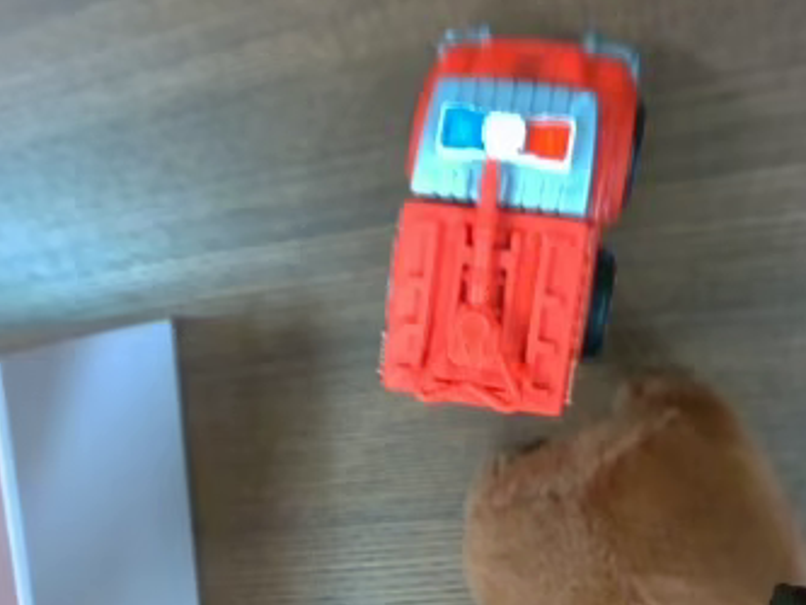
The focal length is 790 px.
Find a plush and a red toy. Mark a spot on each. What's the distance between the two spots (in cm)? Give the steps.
Plush: pixel (635, 543), depth ≈ 17.3 cm
Red toy: pixel (526, 129), depth ≈ 17.5 cm
Offset across the image ≈ 9.5 cm
Depth offset = 17.5 - 17.3 = 0.2 cm
Distance = sqrt(offset across the image^2 + depth offset^2) = sqrt(9.5^2 + 0.2^2) = 9.5 cm
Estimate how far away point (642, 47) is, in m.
0.233
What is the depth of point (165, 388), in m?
0.271
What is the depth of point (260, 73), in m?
0.262
